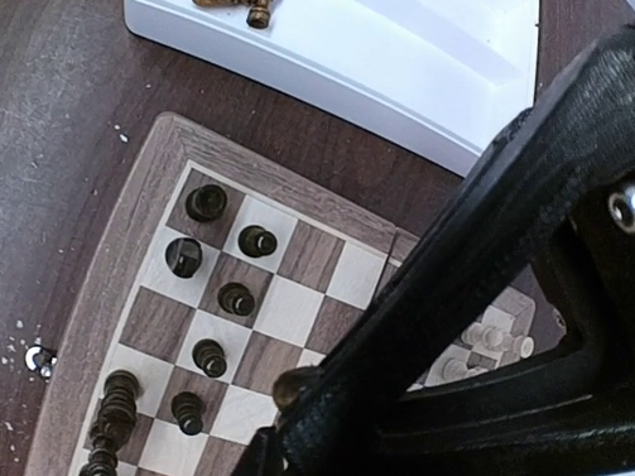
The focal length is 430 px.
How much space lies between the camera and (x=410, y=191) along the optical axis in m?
0.277

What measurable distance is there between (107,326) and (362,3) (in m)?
0.249

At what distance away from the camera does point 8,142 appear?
182 mm

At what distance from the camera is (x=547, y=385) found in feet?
0.217

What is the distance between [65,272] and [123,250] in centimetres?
4.3

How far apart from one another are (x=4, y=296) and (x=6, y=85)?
113 mm

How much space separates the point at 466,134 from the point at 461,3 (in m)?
0.113

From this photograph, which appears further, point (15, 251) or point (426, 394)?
point (15, 251)

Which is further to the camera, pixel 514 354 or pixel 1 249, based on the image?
pixel 514 354

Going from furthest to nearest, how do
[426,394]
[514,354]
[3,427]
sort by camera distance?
[514,354] → [3,427] → [426,394]

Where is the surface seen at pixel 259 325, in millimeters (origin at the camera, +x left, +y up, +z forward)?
(29, -44, 212)

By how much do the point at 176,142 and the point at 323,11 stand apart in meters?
0.133

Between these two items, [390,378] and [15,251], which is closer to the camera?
[390,378]

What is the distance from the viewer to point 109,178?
20.5cm

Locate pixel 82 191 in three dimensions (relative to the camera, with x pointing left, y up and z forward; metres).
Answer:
(0.122, 0.023, 0.200)

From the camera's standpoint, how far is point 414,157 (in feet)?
0.915

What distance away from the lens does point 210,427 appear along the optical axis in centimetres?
20.1

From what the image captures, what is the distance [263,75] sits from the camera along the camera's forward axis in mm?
225

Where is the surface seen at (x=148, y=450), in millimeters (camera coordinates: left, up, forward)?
(85, -109, 189)

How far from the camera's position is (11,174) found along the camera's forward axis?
18.4cm

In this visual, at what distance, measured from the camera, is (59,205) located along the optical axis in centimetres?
19.5

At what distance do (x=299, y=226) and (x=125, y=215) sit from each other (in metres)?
0.087

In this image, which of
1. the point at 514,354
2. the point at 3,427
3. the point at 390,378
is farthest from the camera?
the point at 514,354
